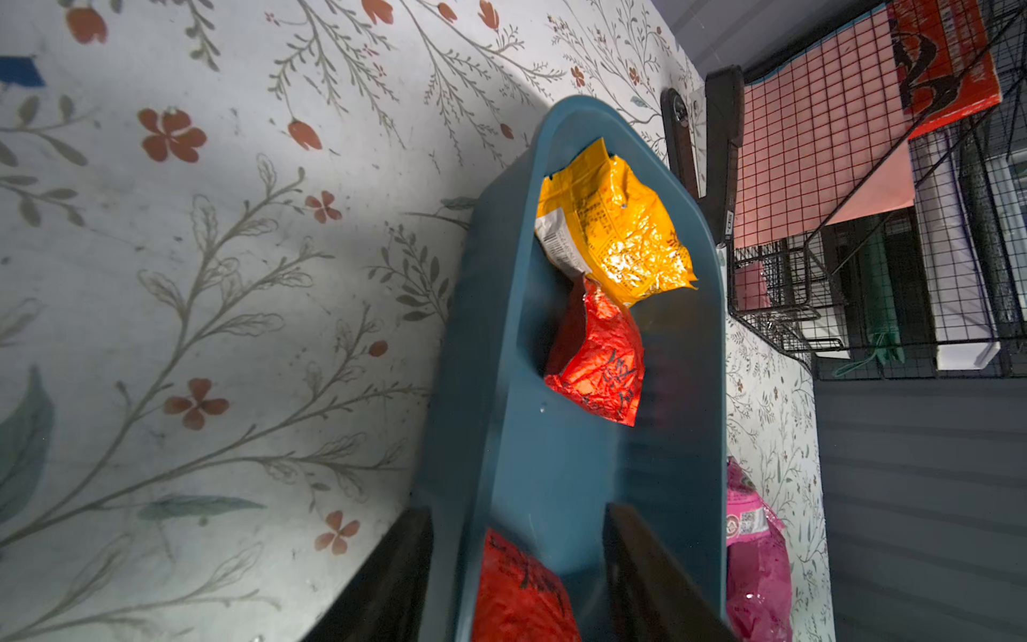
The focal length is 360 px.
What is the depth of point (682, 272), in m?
0.199
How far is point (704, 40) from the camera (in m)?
0.419
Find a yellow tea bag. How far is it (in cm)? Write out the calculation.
Position in the image: (604, 228)
Opposite edges: (561, 170), (652, 293)
Span in pixels = √((652 − 561)² + (293 − 170)²) = 153 px
Actual span ≈ 8.2 cm
Distance = focal length × actual span ÷ span in pixels = 360 × 8.2 ÷ 153 = 19.3 cm
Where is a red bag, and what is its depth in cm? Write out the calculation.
Position in the image: (594, 368)
Opposite edges: (584, 409), (621, 305)
Span in pixels = √((621 − 584)² + (409 − 305)²) = 110 px
Actual span ≈ 5.5 cm
Distance = focal length × actual span ÷ span in pixels = 360 × 5.5 ÷ 110 = 18.0 cm
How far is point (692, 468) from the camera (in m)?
0.191
